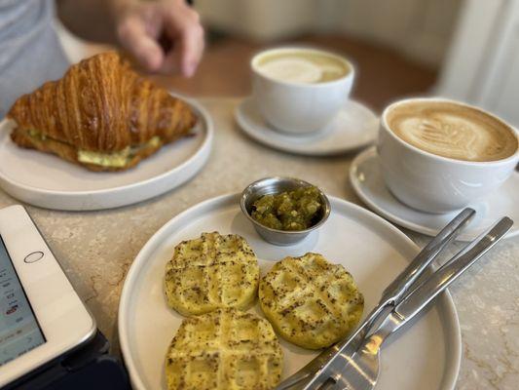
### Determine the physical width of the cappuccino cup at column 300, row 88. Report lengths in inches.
About 3.8 inches.

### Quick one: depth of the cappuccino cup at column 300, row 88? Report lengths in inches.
About 22.1 inches.

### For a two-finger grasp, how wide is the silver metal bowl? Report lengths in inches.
About 2.7 inches.

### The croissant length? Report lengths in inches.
About 6.5 inches.

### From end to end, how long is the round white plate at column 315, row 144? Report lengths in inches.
About 5.4 inches.

